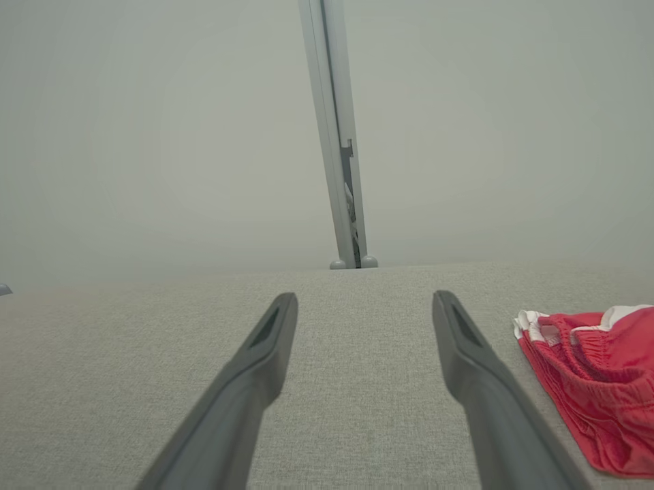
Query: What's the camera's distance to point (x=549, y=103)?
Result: 59 cm
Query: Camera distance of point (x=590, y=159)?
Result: 61 cm
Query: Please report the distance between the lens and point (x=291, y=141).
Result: 70 cm
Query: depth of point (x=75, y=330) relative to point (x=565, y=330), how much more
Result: 18 cm
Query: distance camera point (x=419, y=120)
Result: 64 cm
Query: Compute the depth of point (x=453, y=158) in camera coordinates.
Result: 66 cm
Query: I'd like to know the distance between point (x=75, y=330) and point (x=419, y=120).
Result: 63 cm
